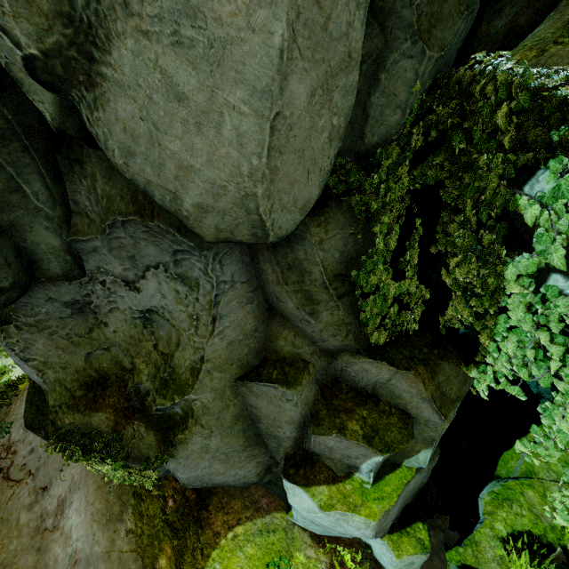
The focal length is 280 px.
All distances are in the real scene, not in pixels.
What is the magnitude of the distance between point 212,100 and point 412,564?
8.66 m

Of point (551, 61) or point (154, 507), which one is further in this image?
point (154, 507)

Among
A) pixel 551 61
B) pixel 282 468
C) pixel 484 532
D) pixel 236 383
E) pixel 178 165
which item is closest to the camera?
pixel 178 165

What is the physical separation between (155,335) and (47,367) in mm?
1938

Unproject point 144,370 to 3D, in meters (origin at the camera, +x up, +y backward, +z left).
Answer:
(-1.61, -5.34, 2.63)

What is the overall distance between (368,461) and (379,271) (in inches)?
128

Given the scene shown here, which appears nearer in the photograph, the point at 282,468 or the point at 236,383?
the point at 236,383

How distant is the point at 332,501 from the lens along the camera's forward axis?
16.5 feet

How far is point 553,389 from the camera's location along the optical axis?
9.70 metres

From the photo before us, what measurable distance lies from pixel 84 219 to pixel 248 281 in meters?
2.48

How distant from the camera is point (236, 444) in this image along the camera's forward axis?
5570mm

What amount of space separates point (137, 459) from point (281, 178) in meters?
5.62

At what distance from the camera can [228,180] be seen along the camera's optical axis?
9.47 ft

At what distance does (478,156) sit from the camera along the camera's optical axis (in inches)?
141

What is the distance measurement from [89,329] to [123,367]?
0.94 m

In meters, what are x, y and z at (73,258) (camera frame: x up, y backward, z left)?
(0.39, -4.27, 3.17)

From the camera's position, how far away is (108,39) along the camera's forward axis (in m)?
2.28

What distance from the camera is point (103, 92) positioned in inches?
101

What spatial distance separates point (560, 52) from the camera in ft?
10.8

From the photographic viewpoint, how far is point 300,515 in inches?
234

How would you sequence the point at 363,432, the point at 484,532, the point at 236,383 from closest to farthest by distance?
the point at 363,432 < the point at 236,383 < the point at 484,532

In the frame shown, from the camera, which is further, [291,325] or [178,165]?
[291,325]

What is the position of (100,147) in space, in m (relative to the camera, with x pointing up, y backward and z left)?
(1.55, -3.20, 2.08)
